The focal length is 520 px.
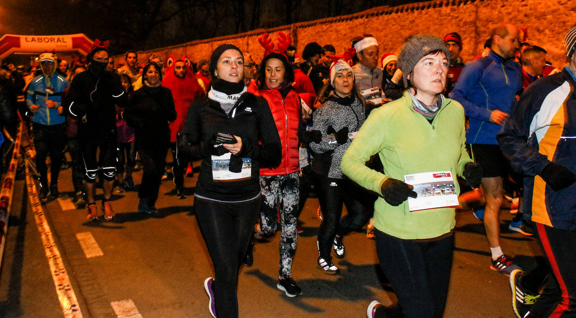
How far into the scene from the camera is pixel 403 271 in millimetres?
2762

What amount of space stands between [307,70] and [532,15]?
230 inches

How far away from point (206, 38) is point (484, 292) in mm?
45606

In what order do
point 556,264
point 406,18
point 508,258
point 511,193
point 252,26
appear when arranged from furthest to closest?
point 252,26, point 406,18, point 511,193, point 508,258, point 556,264

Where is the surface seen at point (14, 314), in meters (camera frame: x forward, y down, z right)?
(4.43, 1.32, -2.32)

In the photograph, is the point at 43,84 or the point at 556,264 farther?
the point at 43,84

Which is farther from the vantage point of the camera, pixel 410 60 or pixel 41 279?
pixel 41 279

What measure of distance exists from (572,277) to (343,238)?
3724 millimetres

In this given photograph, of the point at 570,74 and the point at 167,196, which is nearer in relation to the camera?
the point at 570,74

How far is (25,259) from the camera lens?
5.85 meters

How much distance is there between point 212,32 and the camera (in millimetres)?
46875

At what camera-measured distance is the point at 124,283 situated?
16.6ft

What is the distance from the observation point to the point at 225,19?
45469 millimetres

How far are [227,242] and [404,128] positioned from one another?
1420 millimetres

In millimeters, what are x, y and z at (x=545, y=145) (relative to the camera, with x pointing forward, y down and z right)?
(2965, -75, 1458)

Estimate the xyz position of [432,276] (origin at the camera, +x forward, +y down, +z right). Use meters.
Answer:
(2.80, 0.63, 0.77)

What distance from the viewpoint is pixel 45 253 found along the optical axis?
6039mm

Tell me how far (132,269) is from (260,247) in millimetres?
1517

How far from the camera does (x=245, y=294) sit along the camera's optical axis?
479 cm

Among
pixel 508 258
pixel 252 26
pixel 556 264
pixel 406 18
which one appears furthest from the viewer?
pixel 252 26

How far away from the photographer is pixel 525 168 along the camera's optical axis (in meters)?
2.91

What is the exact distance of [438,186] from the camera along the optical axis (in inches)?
108

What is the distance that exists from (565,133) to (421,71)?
86cm
